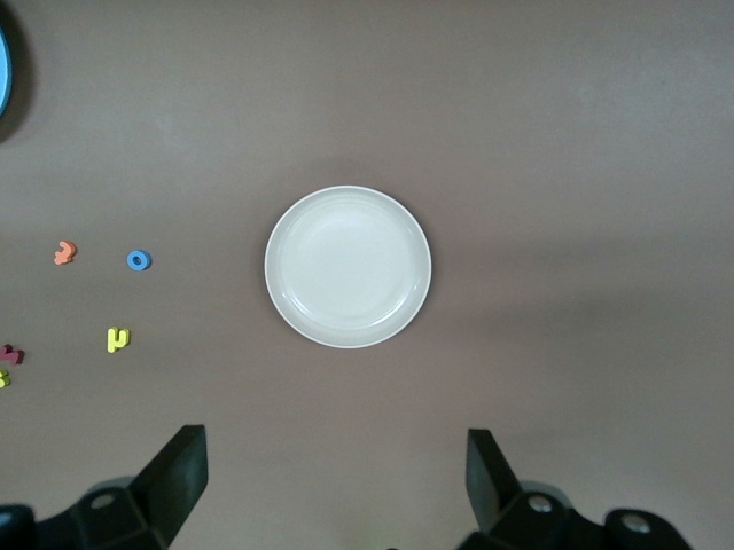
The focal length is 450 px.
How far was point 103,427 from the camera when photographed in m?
0.61

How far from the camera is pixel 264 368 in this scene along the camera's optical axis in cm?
58.6

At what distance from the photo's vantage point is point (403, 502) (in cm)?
62.9

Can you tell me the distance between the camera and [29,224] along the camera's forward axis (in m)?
0.55

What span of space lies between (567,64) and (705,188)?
0.23m

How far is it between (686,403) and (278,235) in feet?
1.90

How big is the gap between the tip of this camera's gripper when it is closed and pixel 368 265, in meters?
0.39

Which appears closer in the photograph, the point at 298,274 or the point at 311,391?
the point at 298,274

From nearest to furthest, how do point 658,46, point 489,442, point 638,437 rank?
point 489,442 < point 658,46 < point 638,437

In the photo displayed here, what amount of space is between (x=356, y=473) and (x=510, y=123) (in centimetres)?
50.2

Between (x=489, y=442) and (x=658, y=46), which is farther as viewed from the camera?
(x=658, y=46)

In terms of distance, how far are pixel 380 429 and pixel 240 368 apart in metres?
0.20

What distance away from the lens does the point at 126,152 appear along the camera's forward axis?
52.5 centimetres

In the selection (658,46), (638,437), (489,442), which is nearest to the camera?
(489,442)

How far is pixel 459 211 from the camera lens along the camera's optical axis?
0.54 meters

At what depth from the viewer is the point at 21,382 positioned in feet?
1.95

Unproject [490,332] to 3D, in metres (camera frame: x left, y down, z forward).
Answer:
(-0.155, 0.072, 0.571)

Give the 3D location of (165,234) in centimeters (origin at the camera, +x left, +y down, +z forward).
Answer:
(25.3, -5.3, 54.7)

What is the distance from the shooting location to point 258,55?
500 millimetres

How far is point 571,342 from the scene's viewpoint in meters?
0.57

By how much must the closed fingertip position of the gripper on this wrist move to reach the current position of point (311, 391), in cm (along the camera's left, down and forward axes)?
(6.7, 9.3, 42.9)

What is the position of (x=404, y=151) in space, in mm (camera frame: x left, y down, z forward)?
(-40, -147, 522)

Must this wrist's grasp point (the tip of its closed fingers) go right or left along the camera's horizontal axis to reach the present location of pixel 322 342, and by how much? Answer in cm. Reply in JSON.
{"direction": "left", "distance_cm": 4.8}

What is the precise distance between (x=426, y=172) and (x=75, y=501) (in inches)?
26.66

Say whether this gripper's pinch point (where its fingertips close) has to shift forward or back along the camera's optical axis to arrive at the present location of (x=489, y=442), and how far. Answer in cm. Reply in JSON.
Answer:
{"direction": "back", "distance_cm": 3.0}

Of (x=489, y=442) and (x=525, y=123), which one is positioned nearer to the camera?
(x=489, y=442)

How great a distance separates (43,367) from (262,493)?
0.34m
